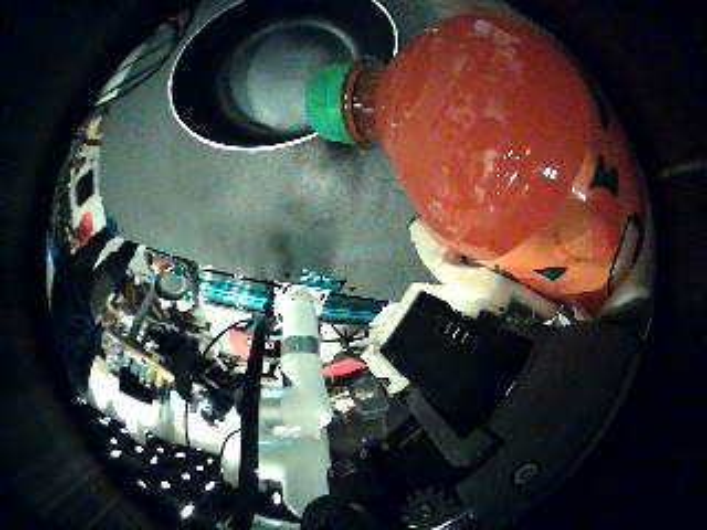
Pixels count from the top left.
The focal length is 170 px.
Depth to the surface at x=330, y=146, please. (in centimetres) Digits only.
18.5
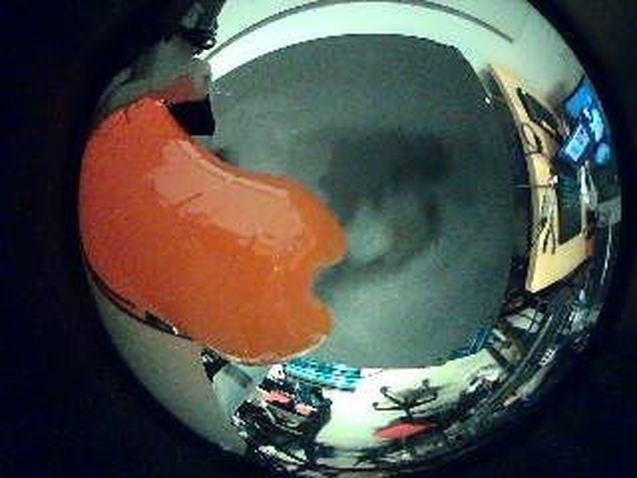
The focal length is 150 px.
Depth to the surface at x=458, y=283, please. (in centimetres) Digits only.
19.1
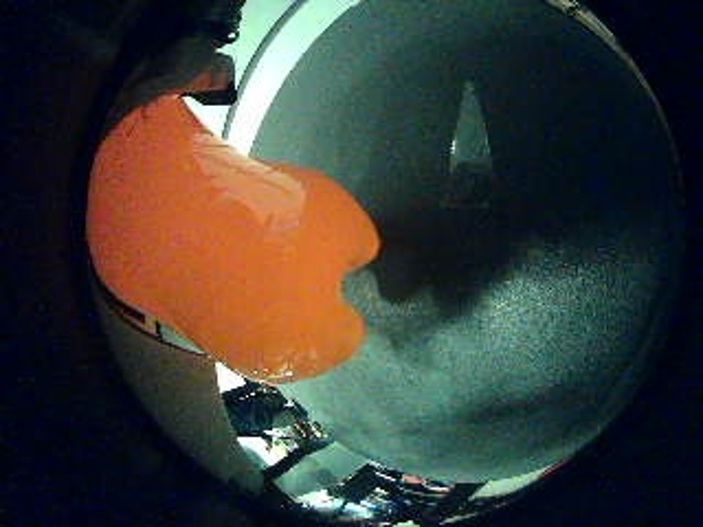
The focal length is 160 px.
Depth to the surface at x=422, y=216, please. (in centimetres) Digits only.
8.2
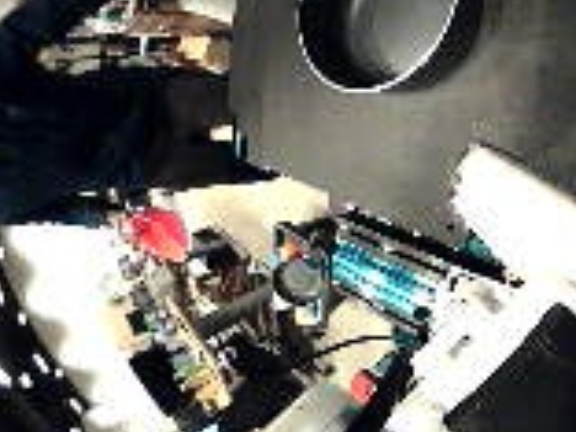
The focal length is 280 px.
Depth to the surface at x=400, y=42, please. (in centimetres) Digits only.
27.2
